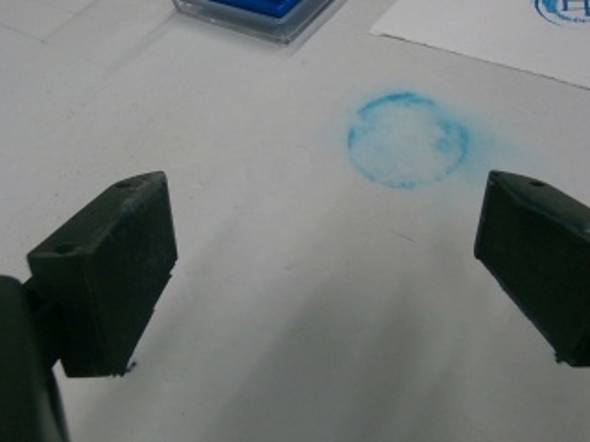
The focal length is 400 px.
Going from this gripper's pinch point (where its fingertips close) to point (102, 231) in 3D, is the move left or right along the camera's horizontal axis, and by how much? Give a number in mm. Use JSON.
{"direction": "left", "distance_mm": 43}

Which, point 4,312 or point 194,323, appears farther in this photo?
point 194,323

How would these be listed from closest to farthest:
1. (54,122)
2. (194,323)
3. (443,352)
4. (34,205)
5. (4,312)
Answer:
(4,312)
(443,352)
(194,323)
(34,205)
(54,122)

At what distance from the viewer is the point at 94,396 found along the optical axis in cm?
12.6

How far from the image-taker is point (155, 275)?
93 mm

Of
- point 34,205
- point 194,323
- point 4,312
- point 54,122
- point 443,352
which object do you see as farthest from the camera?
point 54,122

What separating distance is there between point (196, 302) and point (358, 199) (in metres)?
0.067

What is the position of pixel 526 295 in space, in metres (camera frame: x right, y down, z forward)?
(0.049, 0.016, 0.083)

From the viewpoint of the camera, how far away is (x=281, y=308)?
0.129 meters

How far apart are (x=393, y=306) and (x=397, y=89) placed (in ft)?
0.319

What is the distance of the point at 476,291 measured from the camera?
0.119 metres

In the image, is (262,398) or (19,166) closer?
(262,398)

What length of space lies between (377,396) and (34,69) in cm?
26.1

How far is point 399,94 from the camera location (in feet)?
0.554

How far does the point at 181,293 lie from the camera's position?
0.140m

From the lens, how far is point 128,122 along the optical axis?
196 millimetres

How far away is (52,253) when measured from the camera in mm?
67

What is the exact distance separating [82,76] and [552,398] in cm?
25.8

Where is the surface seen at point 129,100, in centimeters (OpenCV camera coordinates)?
(-8.4, -6.1, 20.5)

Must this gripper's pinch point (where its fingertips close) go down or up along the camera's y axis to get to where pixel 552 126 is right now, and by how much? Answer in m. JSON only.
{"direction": "up", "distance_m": 0.031}

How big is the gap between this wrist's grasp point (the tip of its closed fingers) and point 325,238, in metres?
0.034

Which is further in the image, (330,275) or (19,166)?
(19,166)

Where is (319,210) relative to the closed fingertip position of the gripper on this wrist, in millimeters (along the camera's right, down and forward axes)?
(1, 1, 39)

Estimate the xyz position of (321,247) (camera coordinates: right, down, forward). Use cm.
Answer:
(0.9, 0.9, 13.8)

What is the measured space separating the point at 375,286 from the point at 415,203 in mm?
34

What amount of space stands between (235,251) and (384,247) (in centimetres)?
5.3

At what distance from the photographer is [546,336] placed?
78mm
